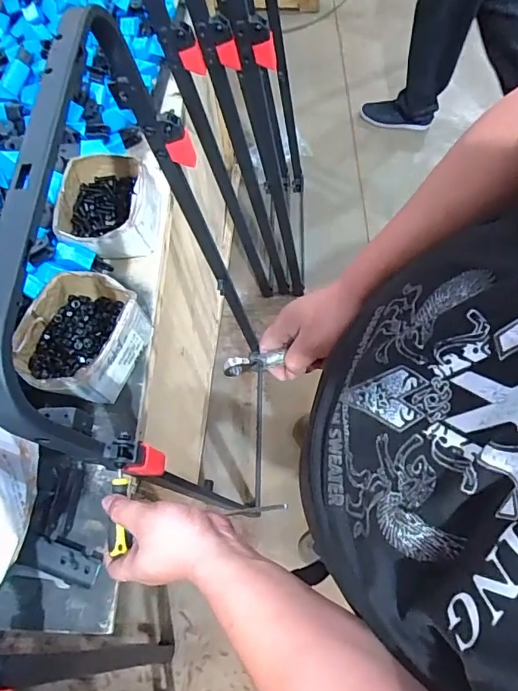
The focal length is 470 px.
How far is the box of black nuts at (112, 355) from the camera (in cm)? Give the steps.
Opposite edges: (114, 278), (47, 391)
Physical span ≈ 18.6 cm
Apparent span = sqrt((114 - 47)^2 + (391 - 278)^2) = 131 px
Depth = focal length * physical span / apparent span = 470 * 18.6 / 131 = 66.7 cm
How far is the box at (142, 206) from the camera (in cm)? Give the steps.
Opposite edges: (54, 206), (162, 206)
Physical span ≈ 17.5 cm
Apparent span = 162 - 54 = 108 px
Depth = focal length * physical span / apparent span = 470 * 17.5 / 108 = 76.2 cm
